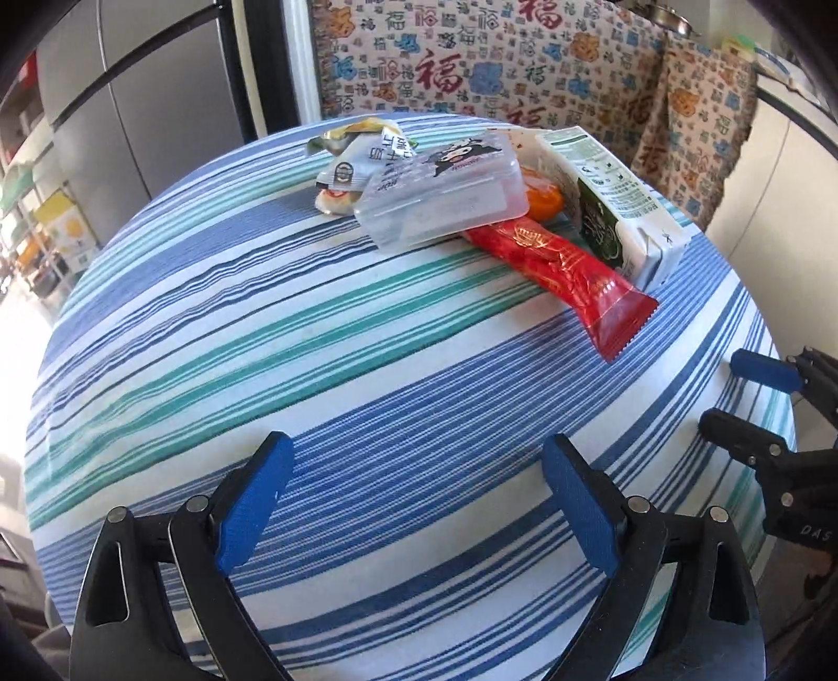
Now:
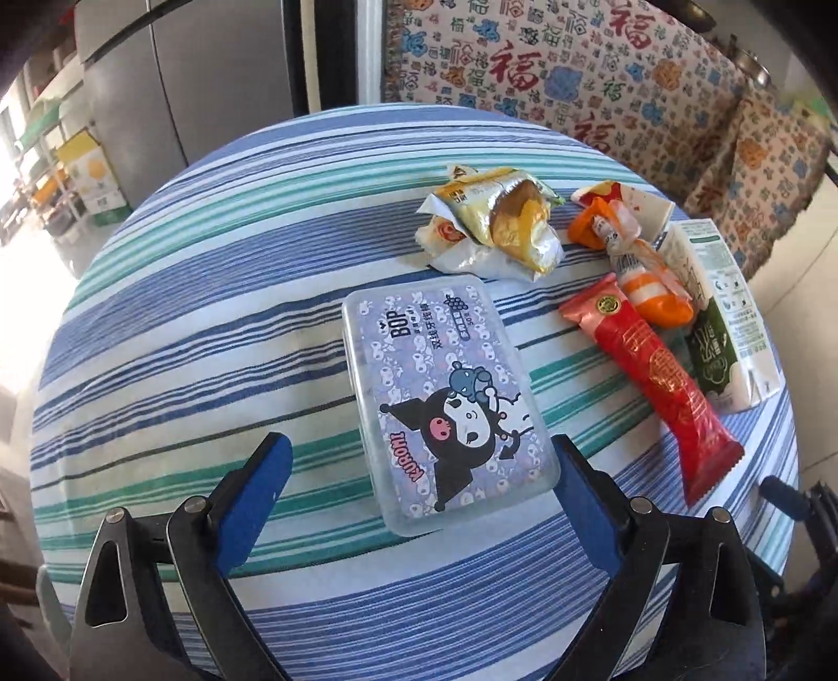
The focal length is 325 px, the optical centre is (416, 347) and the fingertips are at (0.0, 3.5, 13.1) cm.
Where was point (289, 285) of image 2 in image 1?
[221, 254]
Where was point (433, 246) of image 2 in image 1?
[326, 205]
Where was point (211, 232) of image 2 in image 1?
[170, 236]
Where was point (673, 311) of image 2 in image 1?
[539, 199]
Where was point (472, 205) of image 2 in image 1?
[348, 161]
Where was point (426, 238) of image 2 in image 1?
[321, 201]
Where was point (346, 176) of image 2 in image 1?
[275, 178]
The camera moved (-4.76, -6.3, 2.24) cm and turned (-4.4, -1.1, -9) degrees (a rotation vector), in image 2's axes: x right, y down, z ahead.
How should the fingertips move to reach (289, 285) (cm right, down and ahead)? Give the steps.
Same point in image 1: (221, 254)
Lens distortion: too large to triangulate
Estimated depth ≈ 15.4 cm
Right of the camera ≈ -6.5 cm
Down from the camera ≈ -3.1 cm
From the fingertips = (right, down, depth) − fingertips = (-6.5, -3.1, 15.4) − (0.0, 3.5, 13.1) = (-6.5, -6.6, 2.3) cm
Between the fingers? no
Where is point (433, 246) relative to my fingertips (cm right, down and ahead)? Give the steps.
Same point in image 1: (326, 205)
Lens distortion: too large to triangulate
Estimated depth ≈ 15.9 cm
Right of the camera ≈ 0.8 cm
Down from the camera ≈ -5.1 cm
From the fingertips = (right, down, depth) − fingertips = (0.8, -5.1, 15.9) − (0.0, 3.5, 13.1) = (0.8, -8.6, 2.8) cm
Between the fingers? no
